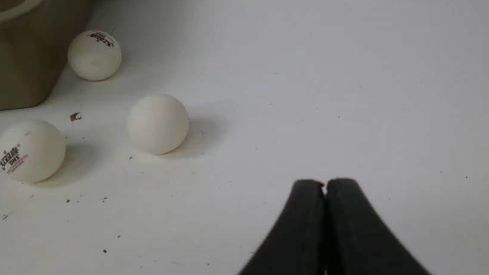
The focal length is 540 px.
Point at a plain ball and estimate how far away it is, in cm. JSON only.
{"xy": [158, 123], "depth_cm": 34.4}
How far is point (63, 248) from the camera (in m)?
0.31
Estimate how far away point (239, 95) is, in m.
0.41
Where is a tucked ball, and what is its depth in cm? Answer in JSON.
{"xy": [93, 56], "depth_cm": 41.7}
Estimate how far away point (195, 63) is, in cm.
45.5
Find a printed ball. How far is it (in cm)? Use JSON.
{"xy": [30, 151], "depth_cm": 32.8}
